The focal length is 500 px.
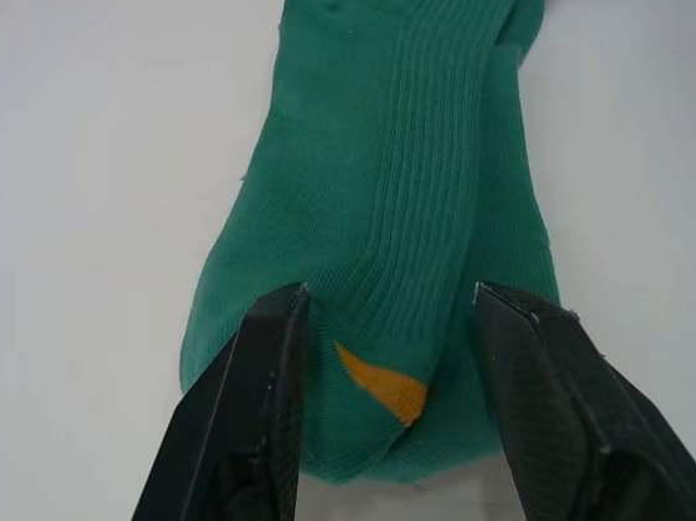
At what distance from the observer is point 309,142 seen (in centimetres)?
13.3

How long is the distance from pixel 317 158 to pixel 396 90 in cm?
2.8

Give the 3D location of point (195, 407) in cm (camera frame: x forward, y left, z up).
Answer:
(6.5, 2.0, -1.9)

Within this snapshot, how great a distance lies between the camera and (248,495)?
0.203 ft

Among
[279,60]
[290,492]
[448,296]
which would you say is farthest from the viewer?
[279,60]

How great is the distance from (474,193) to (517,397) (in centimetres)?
5.1

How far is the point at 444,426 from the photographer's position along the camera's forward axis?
0.093 meters

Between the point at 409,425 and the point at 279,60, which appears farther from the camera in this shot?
the point at 279,60

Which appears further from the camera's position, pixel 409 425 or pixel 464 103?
pixel 464 103

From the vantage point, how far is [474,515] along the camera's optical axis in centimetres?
10.9

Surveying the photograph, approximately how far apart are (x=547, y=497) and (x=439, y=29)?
0.395 ft

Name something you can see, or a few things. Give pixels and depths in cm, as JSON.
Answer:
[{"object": "socks", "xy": [399, 175], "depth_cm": 11.5}]

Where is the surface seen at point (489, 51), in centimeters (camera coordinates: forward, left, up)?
(13.8, -4.0, 5.9)

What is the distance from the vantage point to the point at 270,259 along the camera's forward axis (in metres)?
0.115

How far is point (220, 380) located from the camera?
68mm

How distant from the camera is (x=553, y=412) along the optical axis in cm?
6.6

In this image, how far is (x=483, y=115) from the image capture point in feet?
0.442

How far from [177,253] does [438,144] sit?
0.098 metres
